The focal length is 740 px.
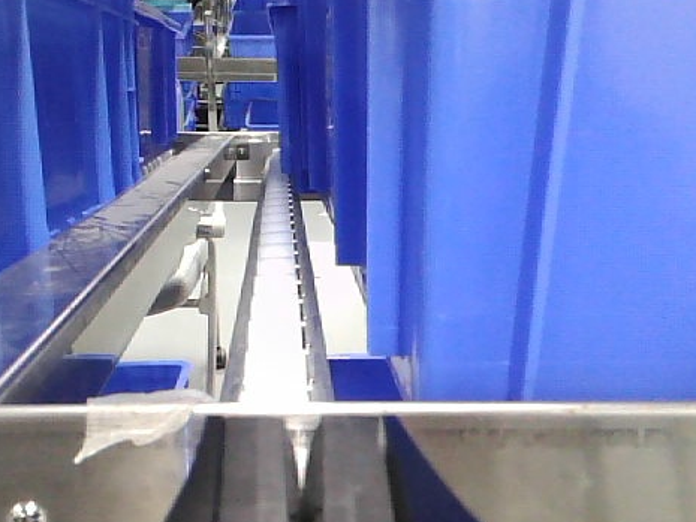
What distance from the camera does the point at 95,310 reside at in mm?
278

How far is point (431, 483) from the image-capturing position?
9.1 cm

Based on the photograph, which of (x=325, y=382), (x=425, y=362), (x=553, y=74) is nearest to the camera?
(x=553, y=74)

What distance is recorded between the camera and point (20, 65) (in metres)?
0.329

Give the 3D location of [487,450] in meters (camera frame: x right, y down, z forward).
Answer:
(0.035, 0.047, 0.187)

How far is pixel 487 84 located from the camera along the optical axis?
0.183 m

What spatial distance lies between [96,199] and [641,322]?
36.8cm

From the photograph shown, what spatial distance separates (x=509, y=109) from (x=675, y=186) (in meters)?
0.045

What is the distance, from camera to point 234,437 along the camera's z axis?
3.81 inches

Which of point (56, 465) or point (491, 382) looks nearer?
point (56, 465)

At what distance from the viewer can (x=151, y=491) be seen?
0.563 feet

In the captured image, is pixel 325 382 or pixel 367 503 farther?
pixel 325 382

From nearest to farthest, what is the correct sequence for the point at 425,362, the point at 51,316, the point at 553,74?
the point at 553,74 → the point at 425,362 → the point at 51,316

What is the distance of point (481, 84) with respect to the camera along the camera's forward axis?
183 mm

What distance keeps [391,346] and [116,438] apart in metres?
0.095

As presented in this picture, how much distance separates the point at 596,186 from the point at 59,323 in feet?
0.538

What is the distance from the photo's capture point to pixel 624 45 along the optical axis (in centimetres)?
17.9

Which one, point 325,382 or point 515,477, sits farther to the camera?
point 325,382

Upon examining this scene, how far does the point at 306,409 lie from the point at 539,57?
0.328 ft

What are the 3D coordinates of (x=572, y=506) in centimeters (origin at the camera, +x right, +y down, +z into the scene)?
(5.6, 6.1, 18.9)

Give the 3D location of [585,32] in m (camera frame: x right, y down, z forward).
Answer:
(0.055, -0.053, 0.178)

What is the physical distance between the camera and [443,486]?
9.1 centimetres

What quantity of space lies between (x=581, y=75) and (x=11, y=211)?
0.246 meters
